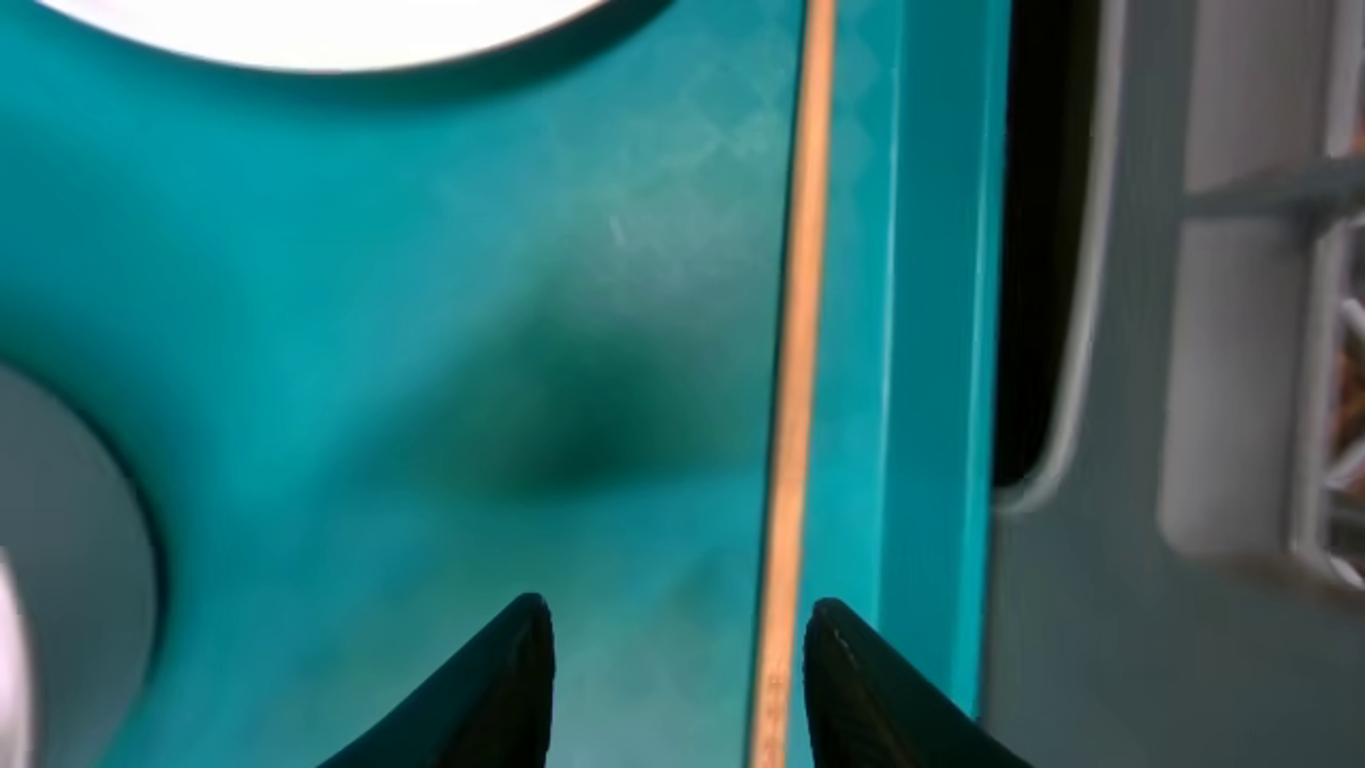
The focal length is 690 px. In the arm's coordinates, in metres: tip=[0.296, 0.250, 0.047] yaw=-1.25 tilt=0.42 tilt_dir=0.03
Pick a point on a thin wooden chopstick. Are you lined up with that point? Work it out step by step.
Thin wooden chopstick: pixel (798, 342)
Where the gripper would land: (646, 539)
Error right in the picture ≈ 0.032 m
Error up in the picture ≈ 0.042 m
Picture right, in the arm's axes = (cos(yaw), sin(yaw)) = (cos(-1.25), sin(-1.25)) = (0.315, -0.949)
Picture up, in the arm's axes = (-sin(yaw), cos(yaw)) = (0.949, 0.315)
Move = error right · picture right + error up · picture up = 0.032 · (0.315, -0.949) + 0.042 · (0.949, 0.315) = (0.050, -0.017) m
Goal = tip + move = (0.296, 0.250) + (0.050, -0.017) = (0.346, 0.233) m
Distance to move = √(0.050² + (-0.017)²) = 0.053 m
Lined up (within 0.02 m)? 0.053 ≥ 0.02, so no
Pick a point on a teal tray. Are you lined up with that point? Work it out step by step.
Teal tray: pixel (391, 295)
Where the gripper would land: (646, 539)
Error right in the picture ≈ -0.052 m
Error up in the picture ≈ 0.051 m
Picture right, in the arm's axes = (cos(yaw), sin(yaw)) = (cos(-1.25), sin(-1.25)) = (0.315, -0.949)
Picture up, in the arm's axes = (-sin(yaw), cos(yaw)) = (0.949, 0.315)
Move = error right · picture right + error up · picture up = -0.052 · (0.315, -0.949) + 0.051 · (0.949, 0.315) = (0.032, 0.065) m
Goal = tip + move = (0.296, 0.250) + (0.032, 0.065) = (0.328, 0.315) m
Distance to move = √(0.032² + 0.065²) = 0.072 m
Lined up (within 0.02 m)? 0.072 ≥ 0.02, so no
